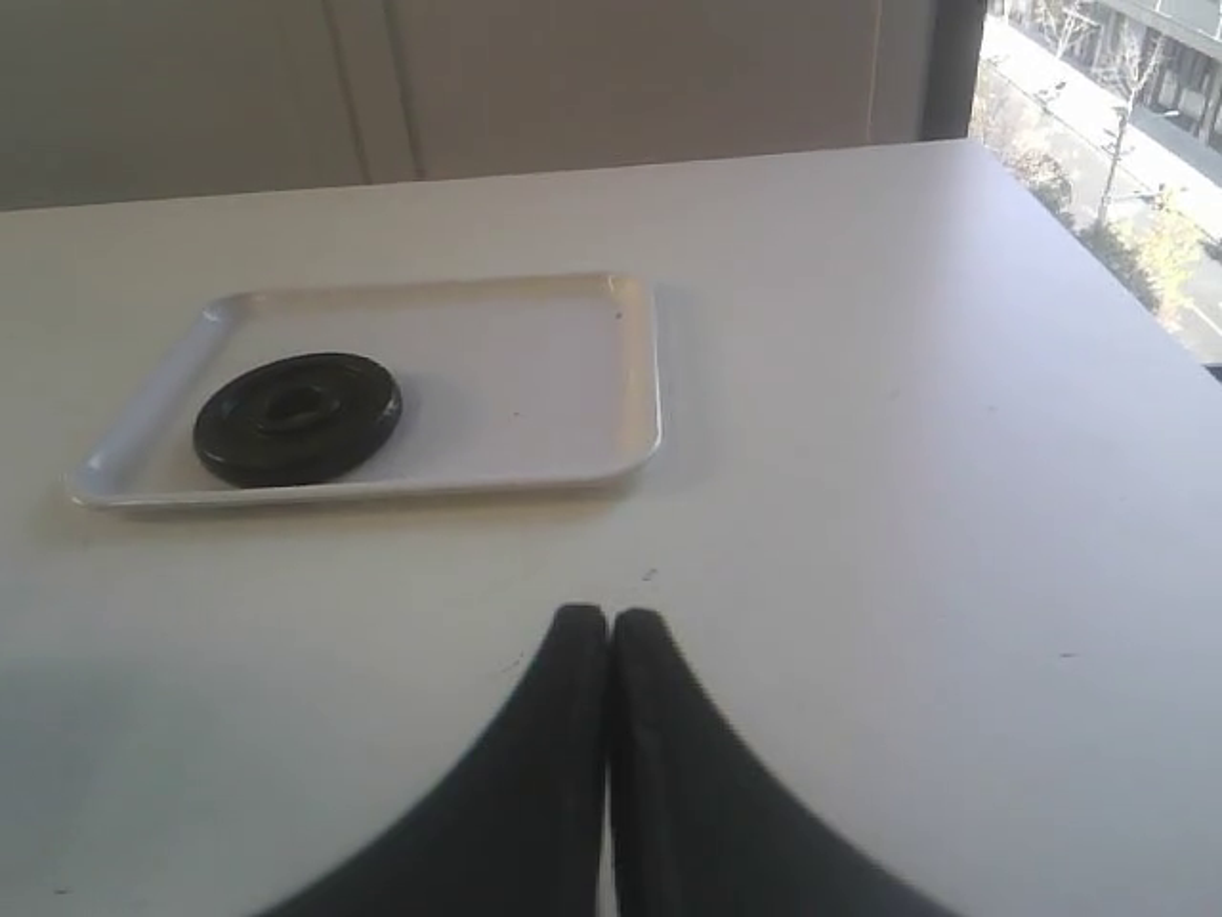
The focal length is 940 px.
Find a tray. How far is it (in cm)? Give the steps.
Position in the image: (516, 373)
Opposite edges: (126, 405), (658, 376)
Span in the image = √((658 − 126)² + (405 − 376)²) = 533 px
True span ≈ 26.1 cm
Distance from the camera = focal length × true span ÷ span in the image = 940 × 26.1 ÷ 533 = 46.0 cm
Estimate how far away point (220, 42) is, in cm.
77.0
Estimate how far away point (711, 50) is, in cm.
78.6
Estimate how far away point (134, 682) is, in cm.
33.0
